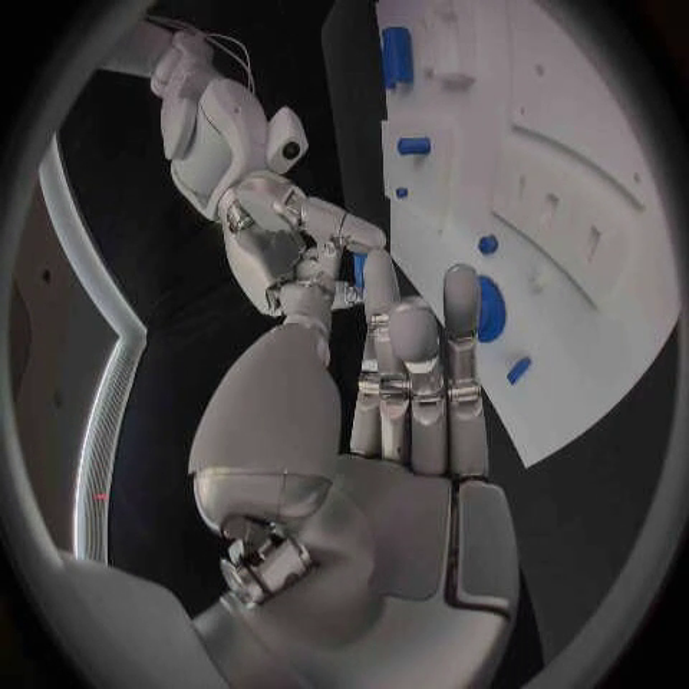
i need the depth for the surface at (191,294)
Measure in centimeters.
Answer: 129.1
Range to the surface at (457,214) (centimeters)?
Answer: 17.7
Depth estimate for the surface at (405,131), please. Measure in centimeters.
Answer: 18.8
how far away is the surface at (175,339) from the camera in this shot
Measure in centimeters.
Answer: 112.8
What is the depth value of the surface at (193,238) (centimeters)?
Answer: 96.6
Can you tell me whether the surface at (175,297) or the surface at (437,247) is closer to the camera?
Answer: surface at (437,247)
